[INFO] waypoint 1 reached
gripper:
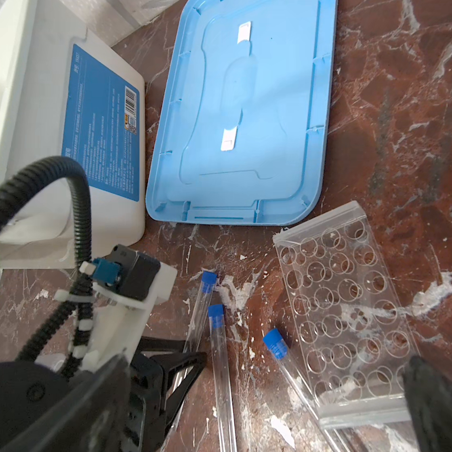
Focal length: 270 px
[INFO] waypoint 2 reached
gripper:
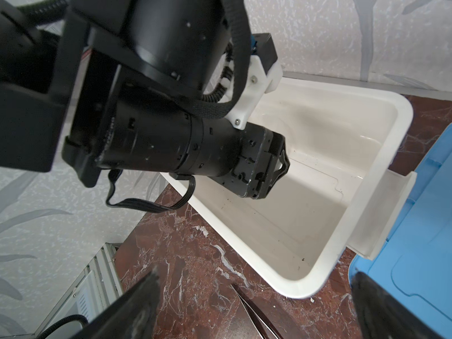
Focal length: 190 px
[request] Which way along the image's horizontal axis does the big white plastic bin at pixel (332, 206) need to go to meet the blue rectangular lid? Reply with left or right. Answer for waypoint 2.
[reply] right
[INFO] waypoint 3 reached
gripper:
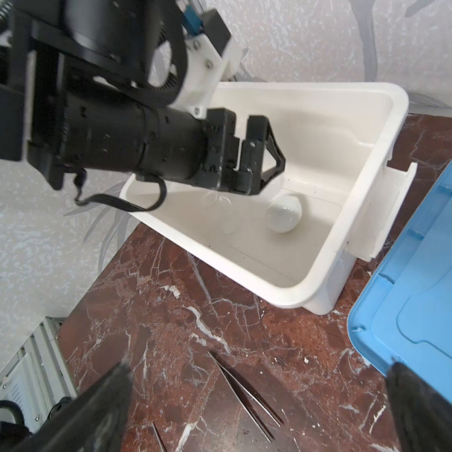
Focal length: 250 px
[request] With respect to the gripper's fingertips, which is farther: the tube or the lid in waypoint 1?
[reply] the lid
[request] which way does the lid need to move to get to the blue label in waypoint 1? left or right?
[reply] left
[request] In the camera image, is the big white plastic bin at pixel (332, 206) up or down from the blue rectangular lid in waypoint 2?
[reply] up
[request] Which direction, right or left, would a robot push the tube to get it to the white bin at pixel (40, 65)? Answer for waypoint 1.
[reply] left
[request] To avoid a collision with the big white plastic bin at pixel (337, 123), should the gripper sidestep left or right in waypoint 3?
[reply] left
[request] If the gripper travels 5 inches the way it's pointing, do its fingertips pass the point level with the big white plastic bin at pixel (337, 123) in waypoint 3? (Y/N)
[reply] N
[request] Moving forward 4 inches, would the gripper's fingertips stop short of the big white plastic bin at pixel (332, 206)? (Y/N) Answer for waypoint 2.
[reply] Y
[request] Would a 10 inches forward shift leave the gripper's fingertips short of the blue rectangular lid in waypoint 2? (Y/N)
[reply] N
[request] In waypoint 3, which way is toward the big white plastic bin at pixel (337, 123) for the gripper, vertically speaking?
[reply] up
